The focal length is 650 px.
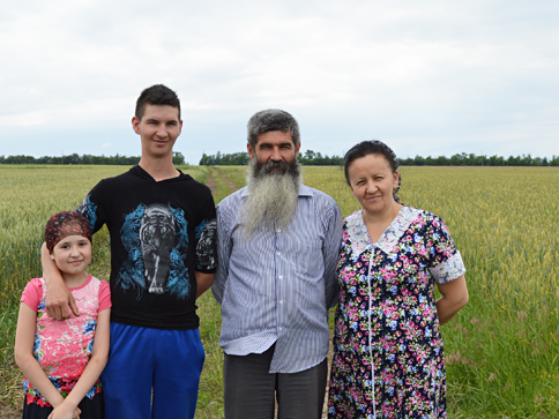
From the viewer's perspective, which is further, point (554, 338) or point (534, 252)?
point (534, 252)

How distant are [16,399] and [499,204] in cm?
1364

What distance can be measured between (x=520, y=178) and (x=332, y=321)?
36986 mm

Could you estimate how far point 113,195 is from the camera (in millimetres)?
3200

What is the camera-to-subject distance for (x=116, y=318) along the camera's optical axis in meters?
3.11

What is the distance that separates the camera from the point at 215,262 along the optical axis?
3.33 m

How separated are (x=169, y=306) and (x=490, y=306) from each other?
3.98m

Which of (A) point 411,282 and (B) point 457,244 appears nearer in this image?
(A) point 411,282

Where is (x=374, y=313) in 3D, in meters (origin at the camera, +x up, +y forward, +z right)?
(-0.51, 3.11, 0.46)

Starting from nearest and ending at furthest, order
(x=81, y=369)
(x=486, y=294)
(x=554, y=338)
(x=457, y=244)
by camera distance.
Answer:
(x=81, y=369)
(x=554, y=338)
(x=486, y=294)
(x=457, y=244)

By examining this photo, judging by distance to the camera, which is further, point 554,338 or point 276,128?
point 554,338

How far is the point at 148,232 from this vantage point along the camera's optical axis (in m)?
3.14

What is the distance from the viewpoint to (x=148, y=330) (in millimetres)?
3053

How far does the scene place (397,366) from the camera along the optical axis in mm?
3081

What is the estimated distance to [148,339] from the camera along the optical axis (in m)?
3.06

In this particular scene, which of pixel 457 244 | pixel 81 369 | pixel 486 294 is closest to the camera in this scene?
pixel 81 369

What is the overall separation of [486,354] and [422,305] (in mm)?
2405

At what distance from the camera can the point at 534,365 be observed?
4742 millimetres

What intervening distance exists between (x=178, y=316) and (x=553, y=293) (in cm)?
392

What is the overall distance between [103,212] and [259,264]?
2.70ft

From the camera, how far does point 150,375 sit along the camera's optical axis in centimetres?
310

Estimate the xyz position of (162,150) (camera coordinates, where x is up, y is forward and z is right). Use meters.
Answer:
(0.29, 3.20, -0.58)

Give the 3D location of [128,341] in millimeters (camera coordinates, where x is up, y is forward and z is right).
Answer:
(-634, 3048, -723)
